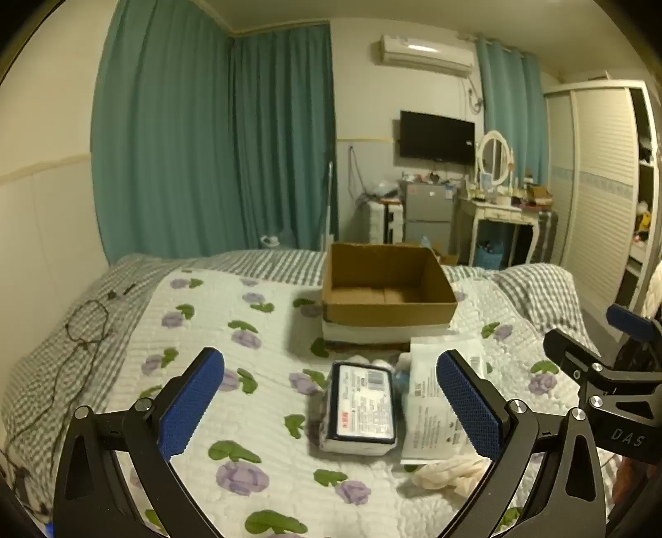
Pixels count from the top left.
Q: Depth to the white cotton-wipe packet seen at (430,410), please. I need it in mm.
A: ~251 millimetres
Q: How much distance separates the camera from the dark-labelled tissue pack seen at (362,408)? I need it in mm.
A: ~269 millimetres
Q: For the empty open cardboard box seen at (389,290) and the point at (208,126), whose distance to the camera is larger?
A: The point at (208,126)
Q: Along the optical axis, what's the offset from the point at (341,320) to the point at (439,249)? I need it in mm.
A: ~1566 millimetres
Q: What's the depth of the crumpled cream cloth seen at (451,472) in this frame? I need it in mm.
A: ~193 millimetres
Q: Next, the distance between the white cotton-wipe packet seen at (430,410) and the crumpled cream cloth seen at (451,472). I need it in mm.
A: ~83 millimetres
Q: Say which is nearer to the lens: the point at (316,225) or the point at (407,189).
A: The point at (407,189)
